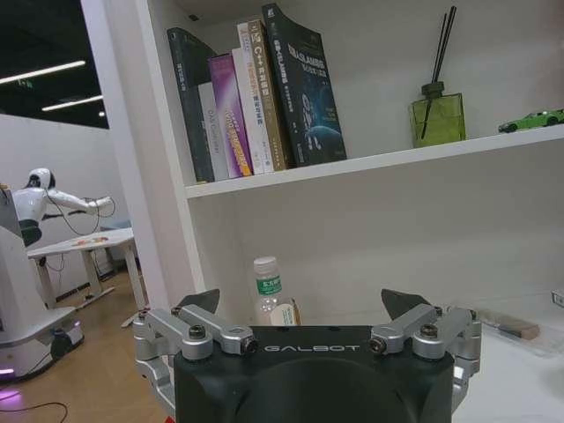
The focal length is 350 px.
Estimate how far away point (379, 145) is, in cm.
72.3
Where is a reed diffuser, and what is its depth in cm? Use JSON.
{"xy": [437, 115], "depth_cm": 66.9}
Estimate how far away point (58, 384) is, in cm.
221.4
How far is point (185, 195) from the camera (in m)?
0.545
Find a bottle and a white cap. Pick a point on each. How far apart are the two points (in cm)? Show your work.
Bottle: pixel (275, 310), depth ≈ 57.2 cm
White cap: pixel (265, 264), depth ≈ 57.8 cm
Offset in the image plane ≈ 7.7 cm
Depth offset = 57.8 - 57.2 = 0.6 cm
Distance = √(offset in the image plane² + depth offset²) = √(7.7² + 0.6²) = 7.7 cm
